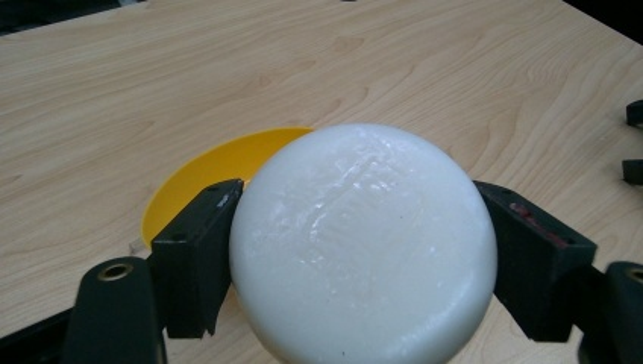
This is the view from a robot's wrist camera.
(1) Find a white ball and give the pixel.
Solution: column 361, row 247
